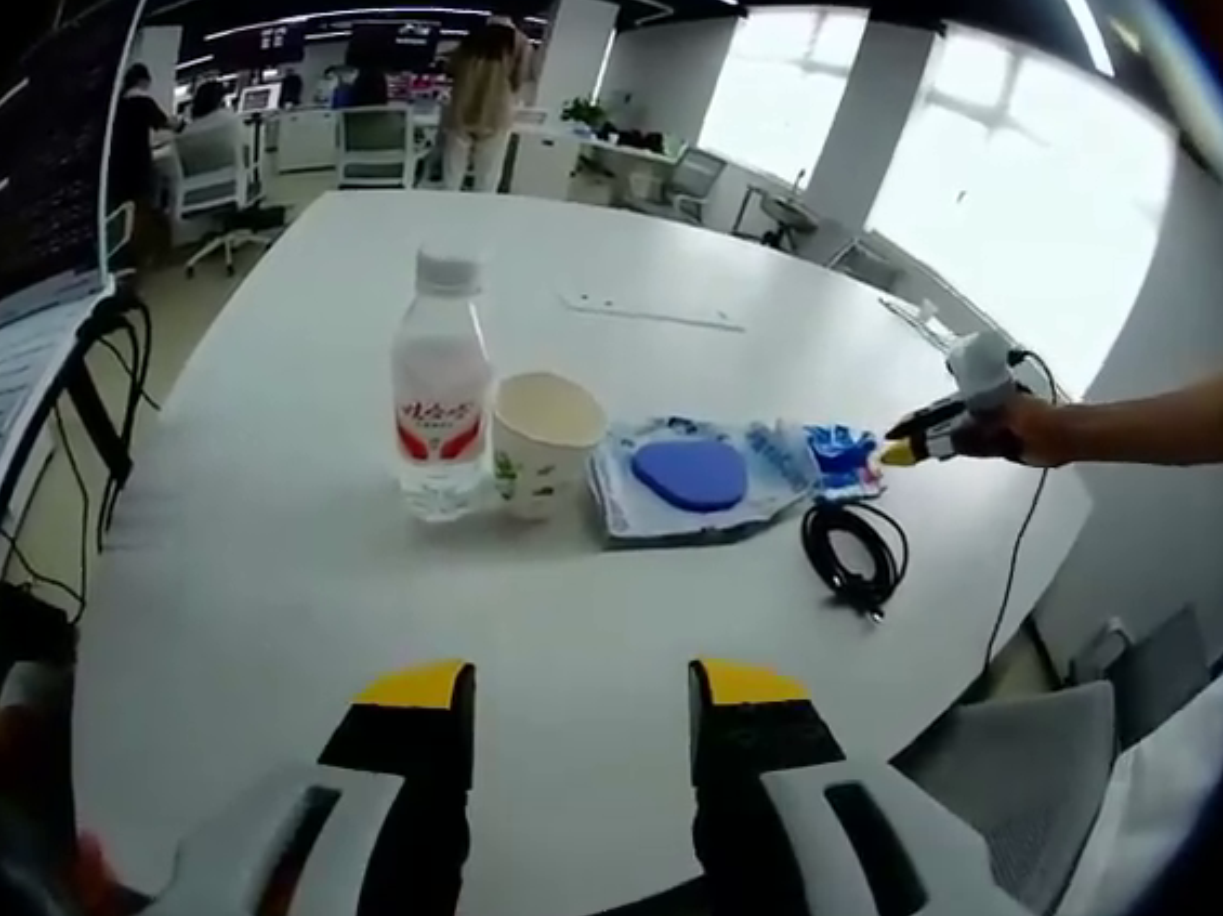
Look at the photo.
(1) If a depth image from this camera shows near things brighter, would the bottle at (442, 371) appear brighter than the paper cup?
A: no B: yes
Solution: B: yes
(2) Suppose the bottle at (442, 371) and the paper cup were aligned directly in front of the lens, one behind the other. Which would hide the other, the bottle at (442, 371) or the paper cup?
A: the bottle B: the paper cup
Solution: A: the bottle
